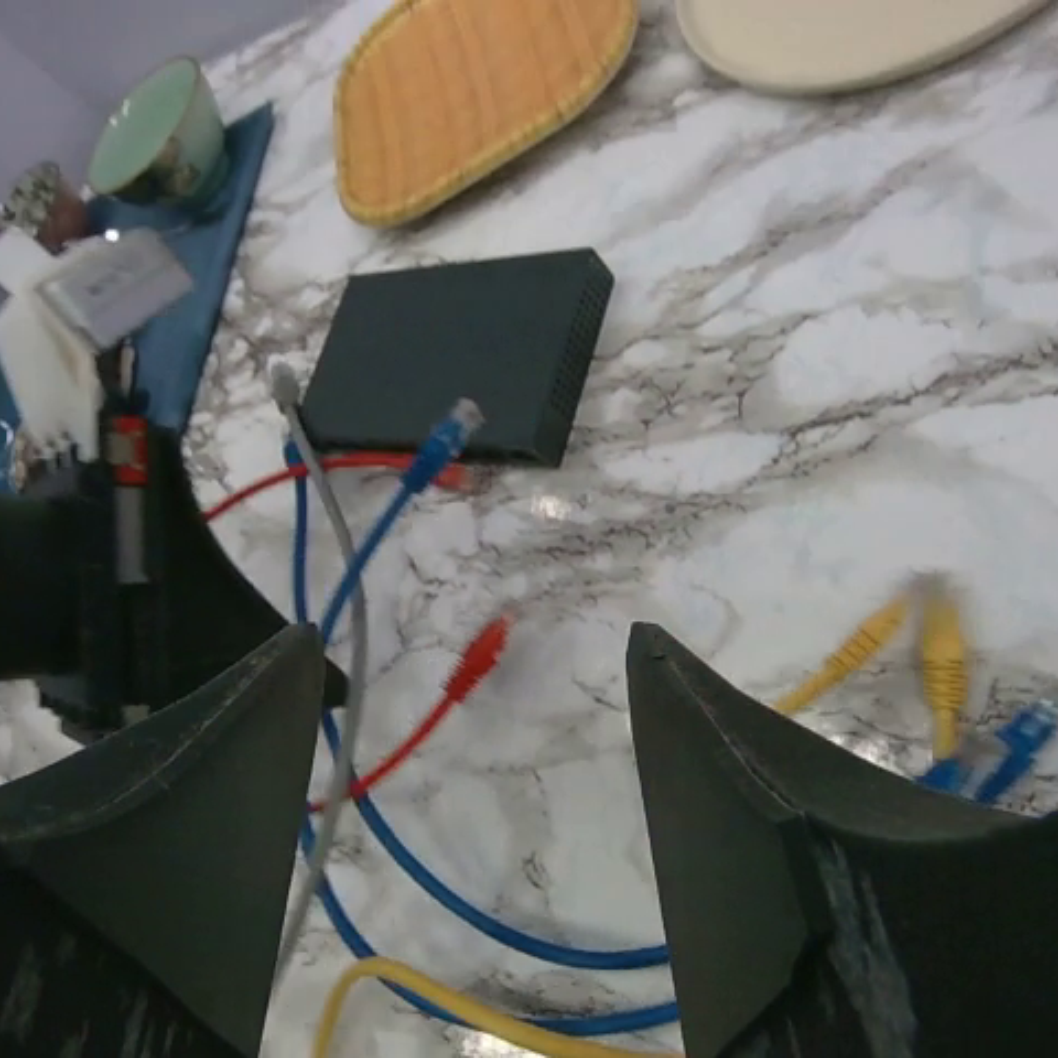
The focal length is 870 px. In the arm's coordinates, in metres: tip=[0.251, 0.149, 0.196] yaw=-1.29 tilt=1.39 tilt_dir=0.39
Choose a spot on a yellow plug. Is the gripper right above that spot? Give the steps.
Yellow plug: pixel (944, 640)
Where the gripper would land: (782, 808)
Error right in the picture ≈ 0.060 m
Error up in the picture ≈ 0.045 m
Picture right, in the arm's axes = (cos(yaw), sin(yaw)) = (cos(-1.29), sin(-1.29)) = (0.277, -0.961)
Picture up, in the arm's axes = (-sin(yaw), cos(yaw)) = (0.961, 0.277)
Move = error right × picture right + error up × picture up = 0.060 × (0.277, -0.961) + 0.045 × (0.961, 0.277) = (0.060, -0.045) m
Goal = tip + move = (0.251, 0.149) + (0.060, -0.045) = (0.311, 0.104) m
Distance to move = √(0.060² + (-0.045)²) = 0.075 m
Lined up (within 0.02 m)? 0.075 ≥ 0.02, so no
